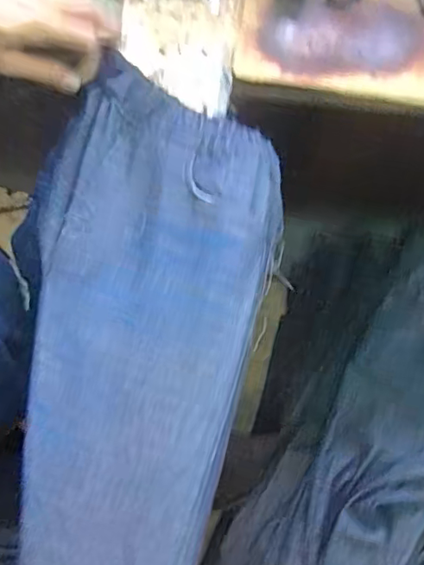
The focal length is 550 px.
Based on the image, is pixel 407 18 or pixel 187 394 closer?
pixel 187 394

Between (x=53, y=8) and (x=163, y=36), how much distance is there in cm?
14.8

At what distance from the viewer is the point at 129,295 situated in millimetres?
531

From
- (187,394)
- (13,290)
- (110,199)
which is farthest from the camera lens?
(13,290)

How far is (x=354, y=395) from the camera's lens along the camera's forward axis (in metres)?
0.885

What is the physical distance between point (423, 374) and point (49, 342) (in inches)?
23.24

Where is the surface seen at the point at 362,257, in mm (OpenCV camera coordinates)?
(342, -47, 1249)

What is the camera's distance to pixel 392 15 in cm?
65.1

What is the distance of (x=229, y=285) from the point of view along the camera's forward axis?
51.5cm

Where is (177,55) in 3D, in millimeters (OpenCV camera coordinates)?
(-35, -241, 640)

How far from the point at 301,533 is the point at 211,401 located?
48.9 centimetres

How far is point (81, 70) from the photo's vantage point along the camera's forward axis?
568mm

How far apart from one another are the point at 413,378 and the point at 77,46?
2.134 ft

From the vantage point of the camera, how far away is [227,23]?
650mm

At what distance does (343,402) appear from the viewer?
89.8cm

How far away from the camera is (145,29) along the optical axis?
2.095ft

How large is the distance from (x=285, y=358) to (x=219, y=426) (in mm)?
735

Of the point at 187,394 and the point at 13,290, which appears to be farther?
the point at 13,290

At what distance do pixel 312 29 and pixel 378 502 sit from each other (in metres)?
0.633

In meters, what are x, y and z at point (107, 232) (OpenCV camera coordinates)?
(-0.100, -0.044, 0.551)

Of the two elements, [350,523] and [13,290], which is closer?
[13,290]

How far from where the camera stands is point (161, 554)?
1.462 ft

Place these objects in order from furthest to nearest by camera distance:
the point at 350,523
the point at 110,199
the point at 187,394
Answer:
the point at 350,523 > the point at 110,199 > the point at 187,394
